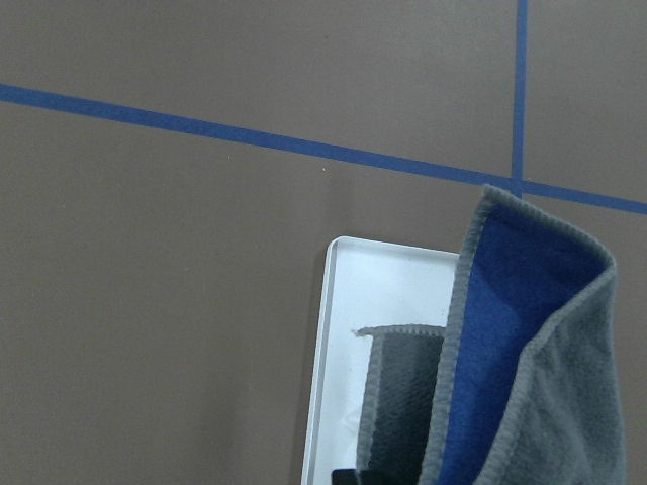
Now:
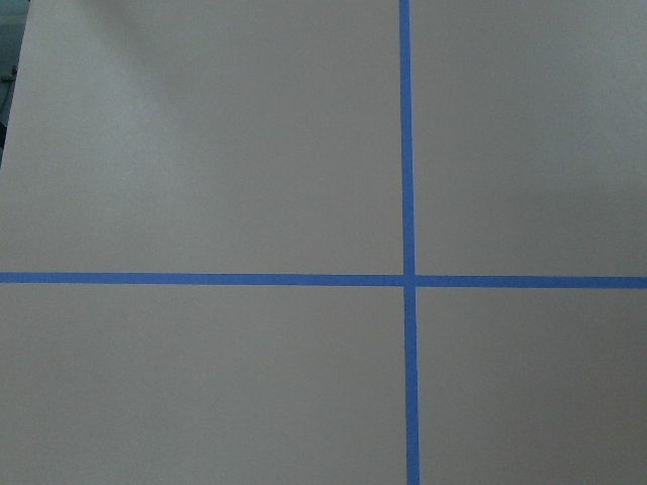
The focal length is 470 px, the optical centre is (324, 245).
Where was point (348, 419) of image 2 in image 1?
out of view
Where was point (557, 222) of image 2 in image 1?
[160, 40]
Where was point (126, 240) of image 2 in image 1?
out of view
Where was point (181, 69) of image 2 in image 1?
out of view
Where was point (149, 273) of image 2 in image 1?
out of view
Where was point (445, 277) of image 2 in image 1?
out of view
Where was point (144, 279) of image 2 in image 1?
out of view
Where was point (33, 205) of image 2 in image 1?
out of view
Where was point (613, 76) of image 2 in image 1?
out of view
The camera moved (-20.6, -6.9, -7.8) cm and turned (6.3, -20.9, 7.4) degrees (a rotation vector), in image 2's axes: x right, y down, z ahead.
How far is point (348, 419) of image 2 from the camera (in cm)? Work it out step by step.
In image 1: out of view, so can't triangulate
Estimated depth ≈ 39.0 cm
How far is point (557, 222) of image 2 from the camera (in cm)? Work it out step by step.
In image 1: (160, 40)
Lens distortion: small
Without the rotation = (160, 40) rotated by (-6.3, 20.9, -7.4) degrees = (321, 120)
Shift in x = 321 - 557 = -236 px
Pixels from centre = 321 - 324 = -3 px
Depth = (focal length × move right - pixels from centre × move ahead) / shift = (470 × (-20.6) - (-3) × (-7.8)) / (-236) = (-9682 - 23.4) / (-236) = -9705.4 / (-236) = 41.1 cm
